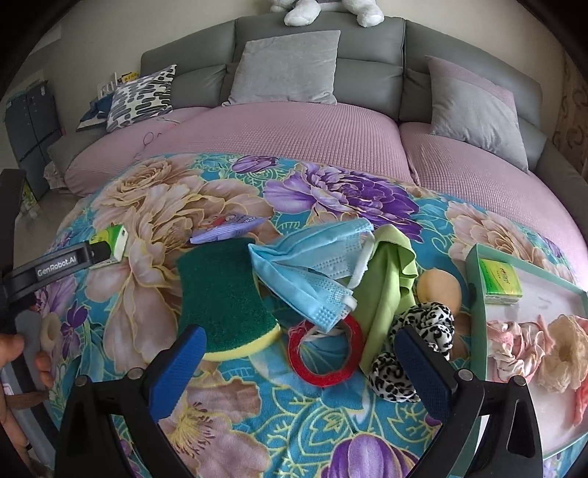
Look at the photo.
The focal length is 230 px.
Measured from the camera, the surface at [105, 289] is 19cm away.
From the green-rimmed tray at pixel [477, 294] to the green cloth at pixel [386, 279] it is 11cm.
The real-world distance between the peach ball at pixel [438, 287] and the surface at [318, 181] is approximately 21cm.
As for the leopard scrunchie at pixel [423, 323] and the green-rimmed tray at pixel [477, 294], the farther away is the green-rimmed tray.
Weighing the peach ball at pixel [438, 287] against the surface at [306, 197] for camera distance, the nearer is the peach ball at pixel [438, 287].
The straight-line distance between the surface at [105, 289] and the leopard scrunchie at pixel [423, 323] is 32cm.
